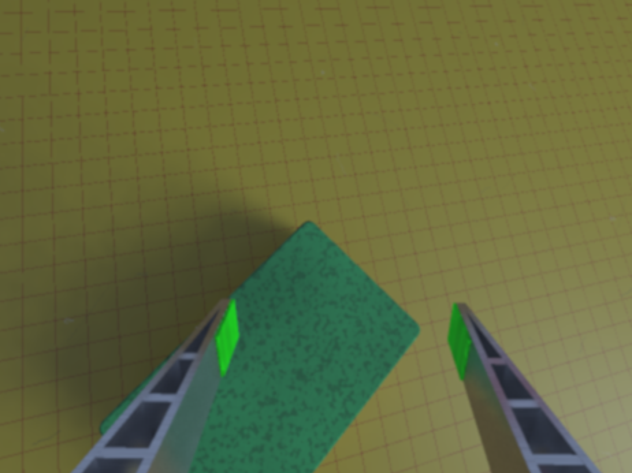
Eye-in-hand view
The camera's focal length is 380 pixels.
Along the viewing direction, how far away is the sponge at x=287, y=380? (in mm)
156
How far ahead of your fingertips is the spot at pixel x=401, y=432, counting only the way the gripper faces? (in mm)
22
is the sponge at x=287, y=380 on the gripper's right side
nope
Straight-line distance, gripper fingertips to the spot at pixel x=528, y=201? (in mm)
165
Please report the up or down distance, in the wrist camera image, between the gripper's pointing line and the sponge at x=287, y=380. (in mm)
37 down
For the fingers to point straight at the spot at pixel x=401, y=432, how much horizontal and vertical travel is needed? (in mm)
29 to the right and 92 down
